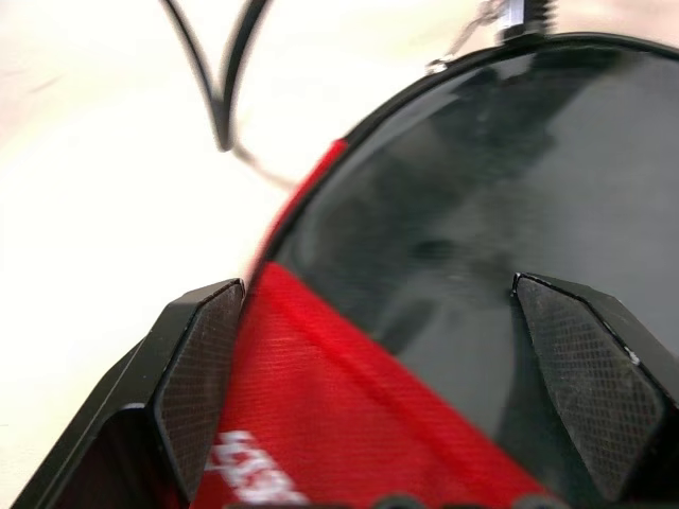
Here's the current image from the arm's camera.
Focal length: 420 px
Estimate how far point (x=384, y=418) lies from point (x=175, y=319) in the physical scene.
Roughly 0.048 metres
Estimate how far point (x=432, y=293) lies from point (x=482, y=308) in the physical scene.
Roughly 0.012 metres
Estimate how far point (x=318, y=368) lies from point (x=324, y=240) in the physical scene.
Roughly 0.032 metres
